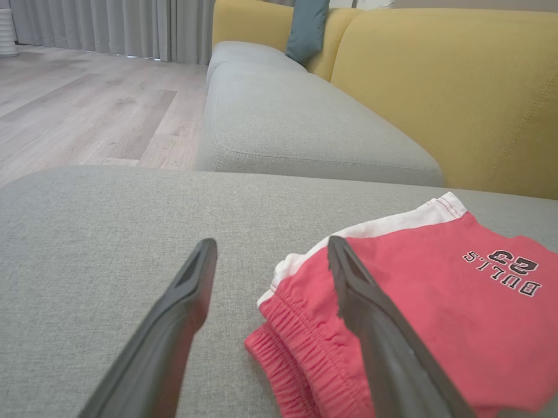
which of the yellow backrest near (479, 92) and the spot at (70, 155) does the camera see from farther away spot at (70, 155)
From this vantage point, how far off is the spot at (350, 52)? In centimeters, please. 133.6
Depth estimate for the spot at (220, 43), please. In centimeters, please. 246.2
is the camera less than 10 centimetres away from the spot at (486, 261)
Reply YES or NO. NO
Of the two, the spot at (251, 217) and the spot at (113, 302), which one is farther back? spot at (251, 217)
